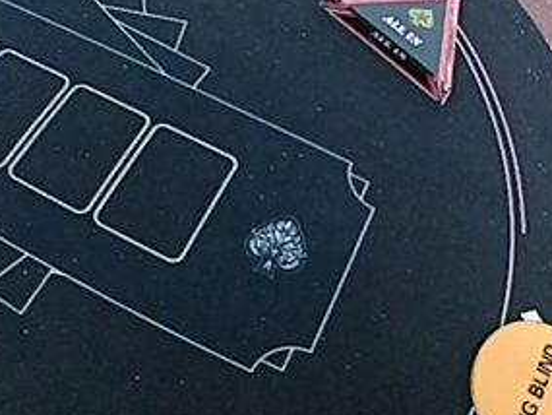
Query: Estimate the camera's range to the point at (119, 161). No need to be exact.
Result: The point at (119, 161) is at a depth of 222mm.
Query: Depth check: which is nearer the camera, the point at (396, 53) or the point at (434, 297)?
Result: Between the point at (434, 297) and the point at (396, 53), the nearer to the camera turns out to be the point at (434, 297).
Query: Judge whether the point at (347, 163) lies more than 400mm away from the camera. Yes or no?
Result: No
